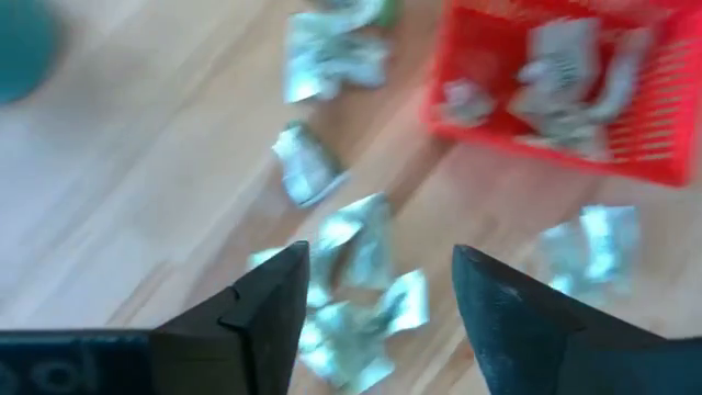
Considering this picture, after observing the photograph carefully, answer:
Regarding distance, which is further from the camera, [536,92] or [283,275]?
[536,92]

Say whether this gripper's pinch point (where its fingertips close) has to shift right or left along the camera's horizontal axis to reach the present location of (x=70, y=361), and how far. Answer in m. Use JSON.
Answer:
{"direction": "left", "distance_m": 0.039}

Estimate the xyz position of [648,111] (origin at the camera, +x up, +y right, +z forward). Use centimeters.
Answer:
(5.6, 18.5, 22.0)

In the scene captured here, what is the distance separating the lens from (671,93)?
8.22 inches

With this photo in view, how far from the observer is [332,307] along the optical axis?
0.225 m

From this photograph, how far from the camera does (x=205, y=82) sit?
23.2cm

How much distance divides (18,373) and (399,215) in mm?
211

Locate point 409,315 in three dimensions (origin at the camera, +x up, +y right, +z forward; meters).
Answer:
(-0.070, 0.034, 0.218)

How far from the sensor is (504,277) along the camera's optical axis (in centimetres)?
8.3

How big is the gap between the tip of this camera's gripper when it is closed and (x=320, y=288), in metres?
0.122

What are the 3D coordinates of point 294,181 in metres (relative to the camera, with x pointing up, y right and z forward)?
(0.012, -0.038, 0.226)

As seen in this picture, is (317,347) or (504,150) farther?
(504,150)

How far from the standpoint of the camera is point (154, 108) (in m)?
0.229

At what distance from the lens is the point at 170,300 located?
225 mm

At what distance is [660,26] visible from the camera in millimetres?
217

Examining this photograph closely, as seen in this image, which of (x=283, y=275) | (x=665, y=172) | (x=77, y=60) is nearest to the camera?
(x=283, y=275)

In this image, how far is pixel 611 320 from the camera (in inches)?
2.50

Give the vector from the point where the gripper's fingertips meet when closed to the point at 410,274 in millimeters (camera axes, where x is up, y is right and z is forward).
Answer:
(-27, 26, 115)

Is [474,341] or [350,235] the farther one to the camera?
[350,235]

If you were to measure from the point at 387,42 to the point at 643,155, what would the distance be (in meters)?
0.176

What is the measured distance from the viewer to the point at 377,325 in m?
0.227

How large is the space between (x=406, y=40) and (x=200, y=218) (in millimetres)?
182

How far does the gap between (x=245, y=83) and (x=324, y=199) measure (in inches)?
3.63

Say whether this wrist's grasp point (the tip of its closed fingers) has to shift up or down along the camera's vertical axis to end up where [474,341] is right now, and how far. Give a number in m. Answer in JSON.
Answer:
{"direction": "down", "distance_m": 0.017}

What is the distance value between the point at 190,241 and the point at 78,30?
155 millimetres

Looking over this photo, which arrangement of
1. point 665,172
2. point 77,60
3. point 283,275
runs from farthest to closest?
point 77,60, point 665,172, point 283,275

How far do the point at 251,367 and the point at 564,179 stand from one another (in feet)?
0.819
